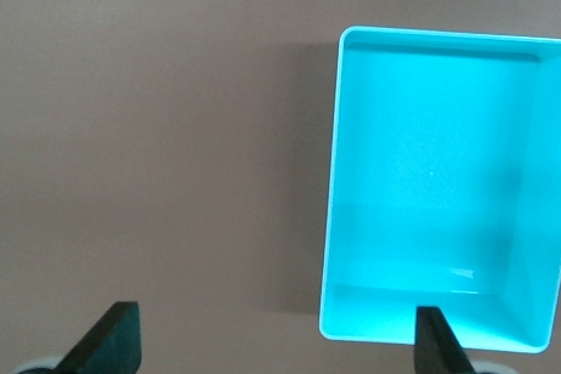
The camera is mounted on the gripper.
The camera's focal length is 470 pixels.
Prompt: Project the fingertip-to-bin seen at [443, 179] vector onto the approach axis: how long is it? Tell me briefly.
Response: Estimated 0.393 m.

Prompt: Does the bin appear on the left or right relative to the tool tip? Tell me briefly.
Response: I'm going with right.

